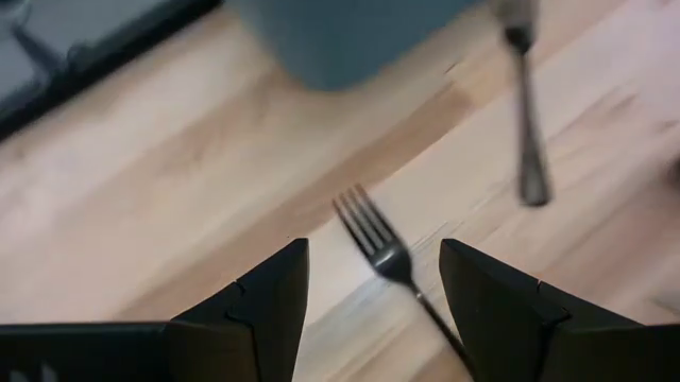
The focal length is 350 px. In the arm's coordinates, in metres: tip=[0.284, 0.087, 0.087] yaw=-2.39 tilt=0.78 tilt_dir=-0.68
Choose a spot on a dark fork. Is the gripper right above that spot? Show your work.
Dark fork: at (384, 248)
Spot straight below the gripper: (384, 295)
Gap right in the picture: about 0.001 m
Gap up in the picture: about 0.028 m
Picture right, in the arm's axes = (cos(yaw), sin(yaw)) = (cos(-2.39), sin(-2.39)) = (-0.731, -0.683)
Picture up, in the arm's axes = (-sin(yaw), cos(yaw)) = (0.683, -0.731)
Move = gap right * picture right + gap up * picture up = 0.001 * (-0.731, -0.683) + 0.028 * (0.683, -0.731) = (0.018, -0.021) m
Target = tip + move = (0.284, 0.087) + (0.018, -0.021) = (0.302, 0.066) m
Length of the move = sqrt(0.018^2 + (-0.021)^2) = 0.028 m
Lined up (within 0.02 m)? 0.028 >= 0.02, so no
